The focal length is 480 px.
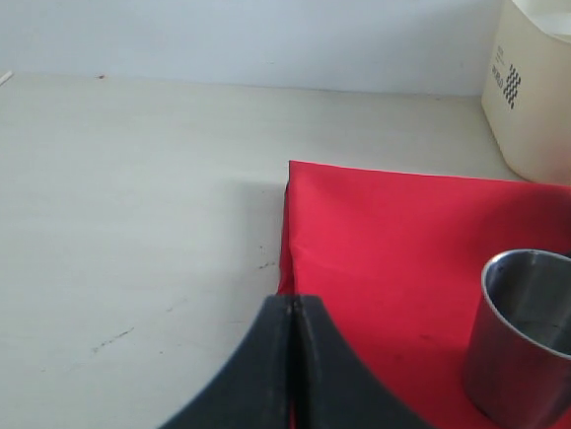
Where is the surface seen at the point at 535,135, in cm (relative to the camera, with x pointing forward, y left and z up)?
(47.7, -24.5, 7.8)

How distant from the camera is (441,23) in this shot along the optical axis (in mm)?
600

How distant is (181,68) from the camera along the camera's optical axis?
640 millimetres

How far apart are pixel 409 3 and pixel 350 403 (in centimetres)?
60.3

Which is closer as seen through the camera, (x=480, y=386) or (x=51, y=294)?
(x=480, y=386)

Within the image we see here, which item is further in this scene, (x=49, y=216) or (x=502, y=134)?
(x=502, y=134)

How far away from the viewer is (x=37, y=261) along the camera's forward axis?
1.229 feet

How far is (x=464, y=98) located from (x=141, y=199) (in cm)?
45.4

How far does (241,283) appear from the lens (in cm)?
36.5

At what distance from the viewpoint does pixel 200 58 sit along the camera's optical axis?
0.631m

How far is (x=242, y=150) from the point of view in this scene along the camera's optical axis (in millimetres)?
520

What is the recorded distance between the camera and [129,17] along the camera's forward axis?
0.601 metres

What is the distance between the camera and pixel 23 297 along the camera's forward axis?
0.346 m

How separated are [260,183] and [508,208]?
22.4 cm

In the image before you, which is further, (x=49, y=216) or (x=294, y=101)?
(x=294, y=101)

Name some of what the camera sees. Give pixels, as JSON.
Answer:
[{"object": "steel cup", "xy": [539, 341]}]

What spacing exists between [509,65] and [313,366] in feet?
1.789

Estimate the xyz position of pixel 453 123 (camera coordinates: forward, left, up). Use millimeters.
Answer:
(593, -205, 111)
